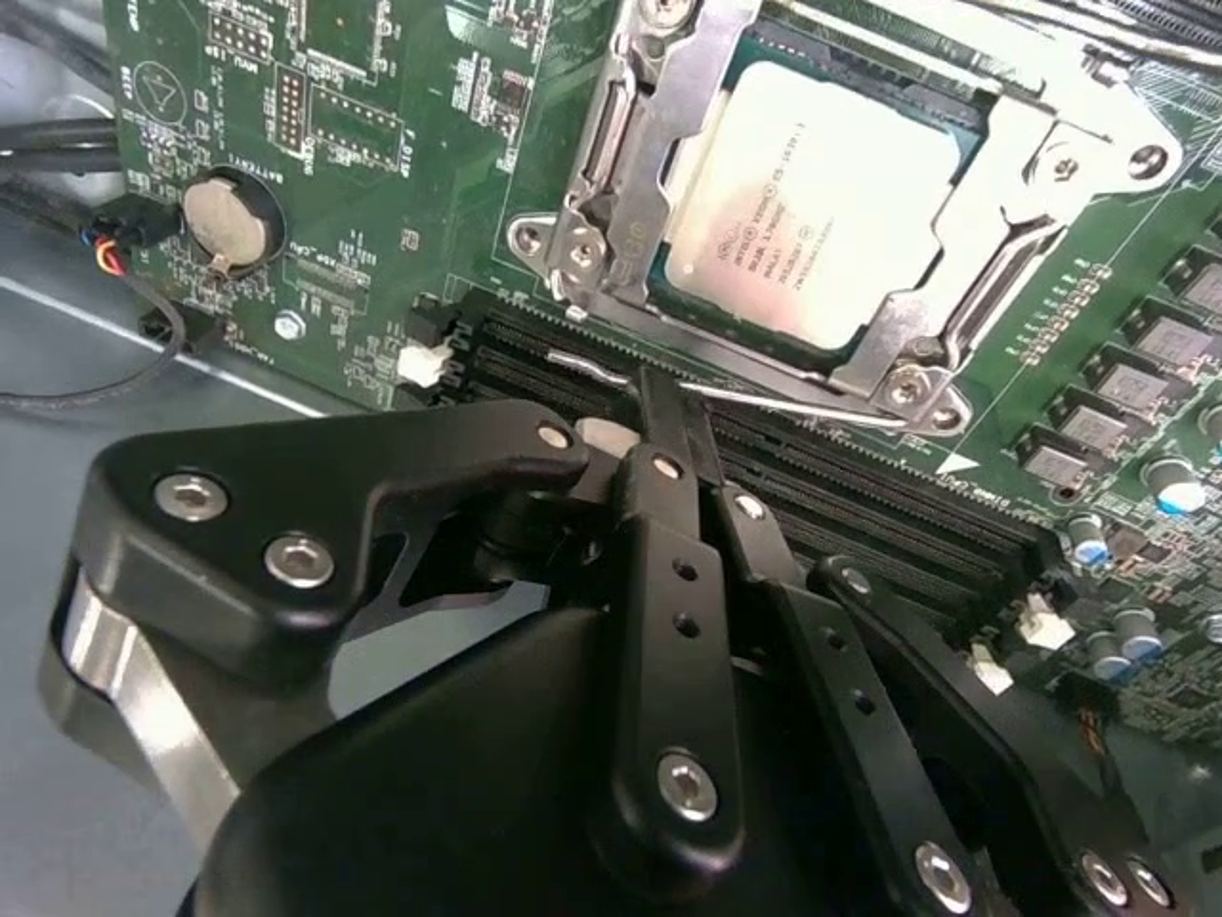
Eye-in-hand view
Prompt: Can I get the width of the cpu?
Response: Best guess: 4.5 cm.

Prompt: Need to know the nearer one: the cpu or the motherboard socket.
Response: Looks like the cpu.

